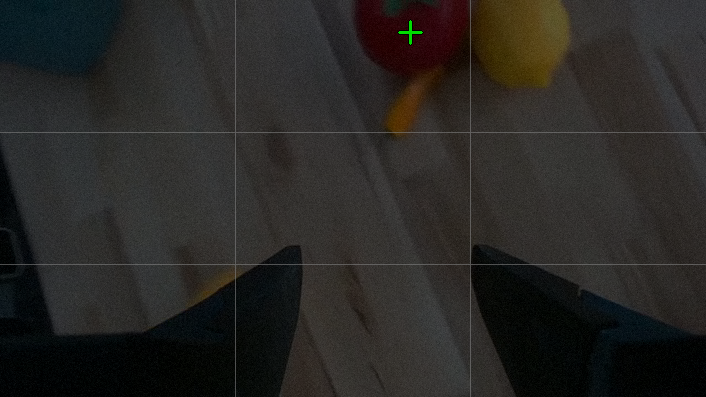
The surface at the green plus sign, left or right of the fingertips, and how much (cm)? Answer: Right 1.6 cm
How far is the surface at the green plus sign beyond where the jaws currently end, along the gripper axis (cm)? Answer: 10.9 cm
